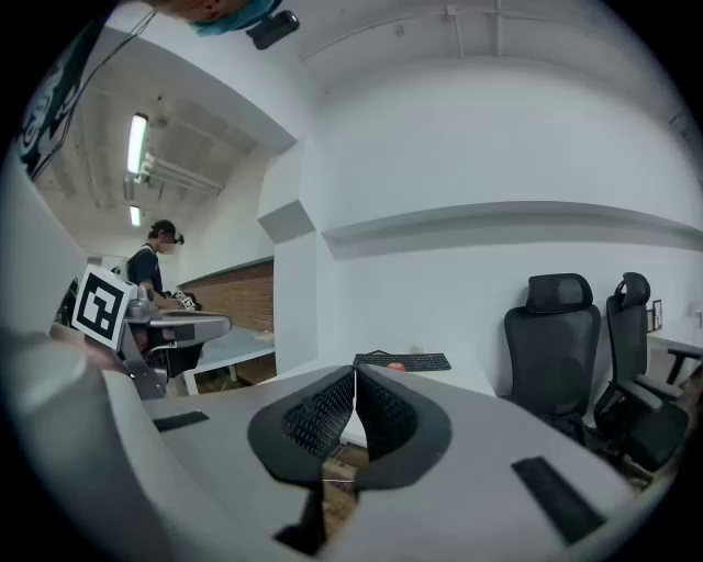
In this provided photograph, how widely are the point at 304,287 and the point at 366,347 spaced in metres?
0.54

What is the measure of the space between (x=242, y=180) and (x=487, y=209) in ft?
8.02

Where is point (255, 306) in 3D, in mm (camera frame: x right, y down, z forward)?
(-1020, 257, 1584)

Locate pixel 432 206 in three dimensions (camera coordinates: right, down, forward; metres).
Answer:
(0.379, -0.361, 0.710)

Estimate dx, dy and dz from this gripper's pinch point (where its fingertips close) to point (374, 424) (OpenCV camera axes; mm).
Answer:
(20, 32, -25)

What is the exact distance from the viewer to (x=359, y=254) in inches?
41.16

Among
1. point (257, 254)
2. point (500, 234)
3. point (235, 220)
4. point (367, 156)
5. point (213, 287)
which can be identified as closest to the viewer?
point (500, 234)

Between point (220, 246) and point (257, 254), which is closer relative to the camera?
point (257, 254)

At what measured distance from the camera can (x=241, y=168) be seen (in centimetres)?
171.6

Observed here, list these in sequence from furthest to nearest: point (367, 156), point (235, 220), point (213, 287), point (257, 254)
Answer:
point (213, 287) → point (235, 220) → point (257, 254) → point (367, 156)

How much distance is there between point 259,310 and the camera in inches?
60.99

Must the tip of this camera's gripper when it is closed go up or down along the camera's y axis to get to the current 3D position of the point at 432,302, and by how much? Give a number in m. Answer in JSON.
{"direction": "down", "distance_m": 0.056}

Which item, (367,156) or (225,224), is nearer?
(367,156)

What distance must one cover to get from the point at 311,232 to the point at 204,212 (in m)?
2.82

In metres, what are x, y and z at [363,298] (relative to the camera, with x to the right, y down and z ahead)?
(0.063, 0.098, 1.027)

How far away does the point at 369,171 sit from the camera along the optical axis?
0.85m

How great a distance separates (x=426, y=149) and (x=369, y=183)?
371 millimetres

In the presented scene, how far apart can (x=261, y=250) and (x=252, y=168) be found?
1.19 m

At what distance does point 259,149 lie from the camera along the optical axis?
5.113 ft

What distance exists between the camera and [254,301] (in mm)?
1589

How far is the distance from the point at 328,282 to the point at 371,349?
502mm

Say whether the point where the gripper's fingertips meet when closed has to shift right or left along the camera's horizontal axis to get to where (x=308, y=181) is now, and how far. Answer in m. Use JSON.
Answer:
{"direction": "left", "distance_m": 0.267}

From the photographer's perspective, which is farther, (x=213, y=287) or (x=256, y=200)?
(x=213, y=287)

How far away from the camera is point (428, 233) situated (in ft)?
2.82

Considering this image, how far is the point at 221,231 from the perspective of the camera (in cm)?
177.0

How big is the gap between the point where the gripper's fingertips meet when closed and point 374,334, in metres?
0.93

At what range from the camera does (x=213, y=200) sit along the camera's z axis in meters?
2.07
